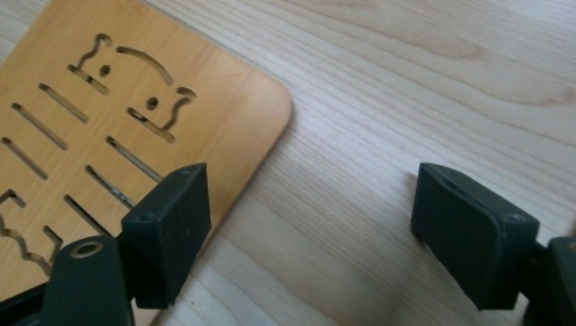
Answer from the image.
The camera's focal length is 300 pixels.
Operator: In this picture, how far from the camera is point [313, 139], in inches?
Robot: Somewhere near 4.6 in.
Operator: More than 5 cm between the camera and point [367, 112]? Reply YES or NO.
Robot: YES.
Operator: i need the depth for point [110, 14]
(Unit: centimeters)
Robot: I'd say 13.7 cm.
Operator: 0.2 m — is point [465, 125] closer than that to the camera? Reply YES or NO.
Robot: YES.
